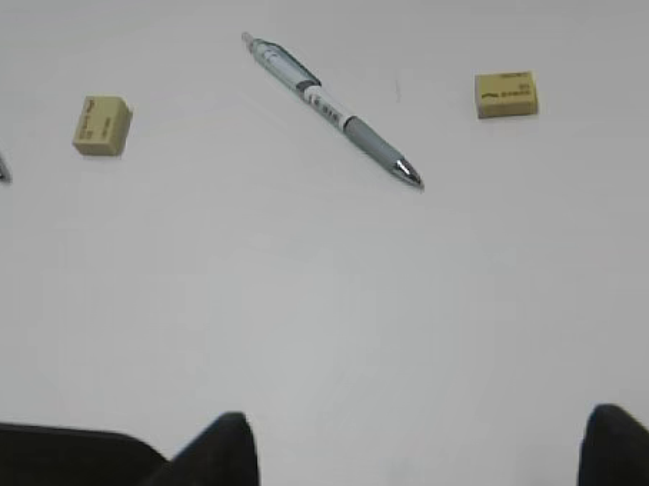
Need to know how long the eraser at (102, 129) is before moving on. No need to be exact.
35 millimeters
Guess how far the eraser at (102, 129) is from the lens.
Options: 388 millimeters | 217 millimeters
388 millimeters
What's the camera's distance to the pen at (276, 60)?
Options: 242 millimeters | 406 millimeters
406 millimeters
